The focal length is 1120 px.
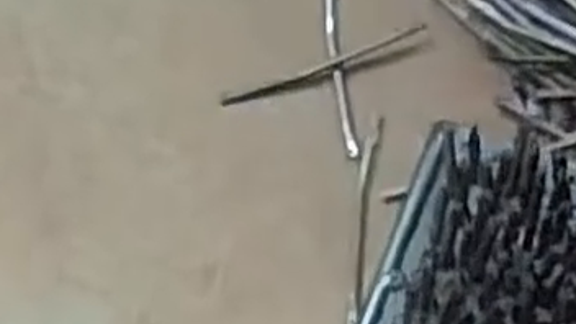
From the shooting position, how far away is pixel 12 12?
0.515m

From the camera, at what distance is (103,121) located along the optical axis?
0.491m

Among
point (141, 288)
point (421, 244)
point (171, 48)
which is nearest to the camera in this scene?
point (421, 244)

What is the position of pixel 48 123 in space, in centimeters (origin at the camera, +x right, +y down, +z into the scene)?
(-10.3, -1.6, 49.0)

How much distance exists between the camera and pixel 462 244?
37.1cm

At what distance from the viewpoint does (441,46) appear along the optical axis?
1.622 ft

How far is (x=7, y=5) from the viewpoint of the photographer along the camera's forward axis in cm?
51.5

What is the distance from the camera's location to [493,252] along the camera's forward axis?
1.214 feet

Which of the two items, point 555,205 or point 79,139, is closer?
point 555,205

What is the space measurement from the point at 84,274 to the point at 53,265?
0.043ft

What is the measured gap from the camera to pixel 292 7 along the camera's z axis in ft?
1.667

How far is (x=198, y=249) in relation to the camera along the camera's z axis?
0.464 m

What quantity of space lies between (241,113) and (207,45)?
0.123ft

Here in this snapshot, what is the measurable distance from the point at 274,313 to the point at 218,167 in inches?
2.69

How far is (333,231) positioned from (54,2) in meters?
0.168

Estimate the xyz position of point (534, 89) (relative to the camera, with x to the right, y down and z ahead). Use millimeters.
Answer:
(106, -32, 480)

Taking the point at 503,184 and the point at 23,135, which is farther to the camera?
the point at 23,135

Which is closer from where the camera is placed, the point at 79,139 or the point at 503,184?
the point at 503,184

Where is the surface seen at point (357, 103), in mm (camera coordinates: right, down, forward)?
(30, -25, 486)

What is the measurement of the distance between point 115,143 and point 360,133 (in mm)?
105

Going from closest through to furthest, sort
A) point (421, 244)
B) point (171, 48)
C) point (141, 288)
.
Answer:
point (421, 244) < point (141, 288) < point (171, 48)

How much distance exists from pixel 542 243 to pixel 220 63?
18.5 centimetres

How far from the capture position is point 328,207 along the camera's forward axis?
0.469 metres
